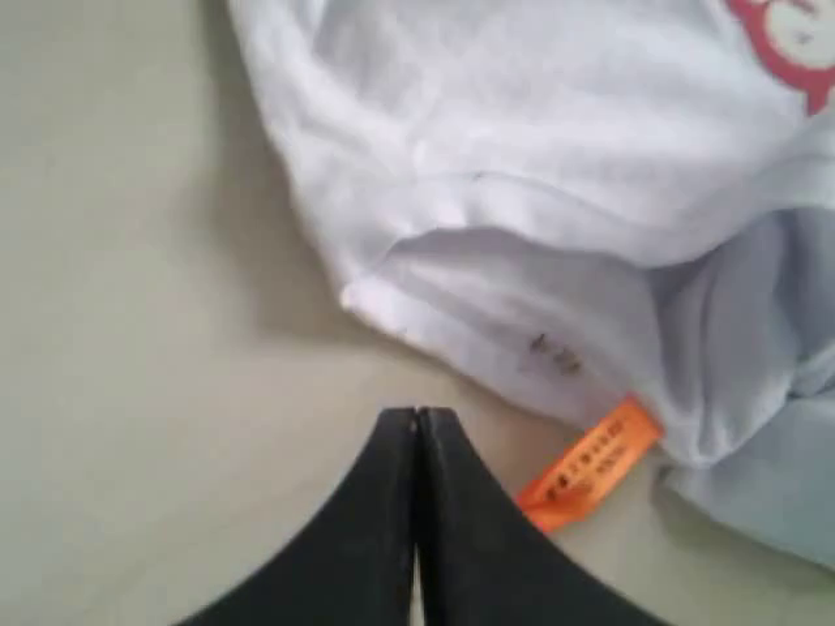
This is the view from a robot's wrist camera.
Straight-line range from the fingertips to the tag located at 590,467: 6.4 cm.
